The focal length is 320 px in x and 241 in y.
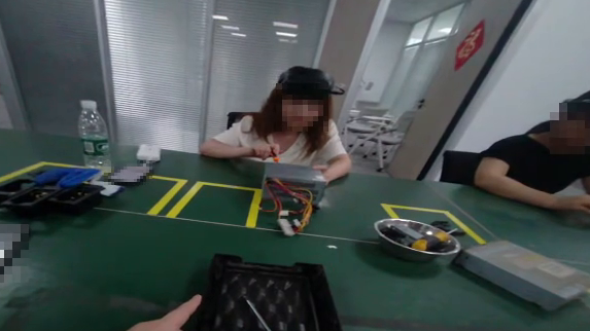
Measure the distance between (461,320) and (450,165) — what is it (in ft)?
4.627

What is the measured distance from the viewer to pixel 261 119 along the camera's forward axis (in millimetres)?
1267

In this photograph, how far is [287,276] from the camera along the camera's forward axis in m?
0.480

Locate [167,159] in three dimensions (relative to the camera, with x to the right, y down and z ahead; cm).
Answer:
(-51.2, -3.1, 126.8)

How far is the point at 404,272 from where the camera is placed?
0.580 metres

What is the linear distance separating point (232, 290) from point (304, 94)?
2.921 ft

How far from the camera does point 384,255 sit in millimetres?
634

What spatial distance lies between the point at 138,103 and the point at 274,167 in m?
3.160

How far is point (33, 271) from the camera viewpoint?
393 millimetres

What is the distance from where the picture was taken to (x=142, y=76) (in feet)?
11.257

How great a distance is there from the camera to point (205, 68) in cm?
309.2

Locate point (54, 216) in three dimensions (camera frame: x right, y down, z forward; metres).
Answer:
(-0.487, 0.129, 0.577)

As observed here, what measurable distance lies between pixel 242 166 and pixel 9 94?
4153 mm

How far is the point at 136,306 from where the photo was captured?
35.4cm

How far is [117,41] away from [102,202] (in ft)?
10.383

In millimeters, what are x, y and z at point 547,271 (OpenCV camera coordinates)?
(454, 258, 598)

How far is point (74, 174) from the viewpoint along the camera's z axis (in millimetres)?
691
